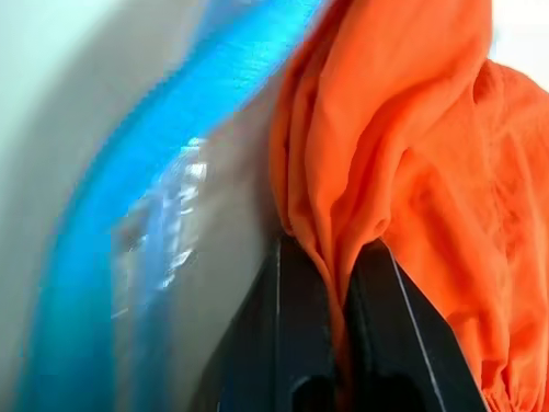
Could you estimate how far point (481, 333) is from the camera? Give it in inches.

Approximately 5in.

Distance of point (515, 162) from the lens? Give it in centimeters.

Estimated at 15cm.

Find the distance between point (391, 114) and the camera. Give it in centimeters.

Somewhere near 9cm.

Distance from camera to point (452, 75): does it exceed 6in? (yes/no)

No

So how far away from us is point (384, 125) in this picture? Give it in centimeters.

The depth is 9cm.

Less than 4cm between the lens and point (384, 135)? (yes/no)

No

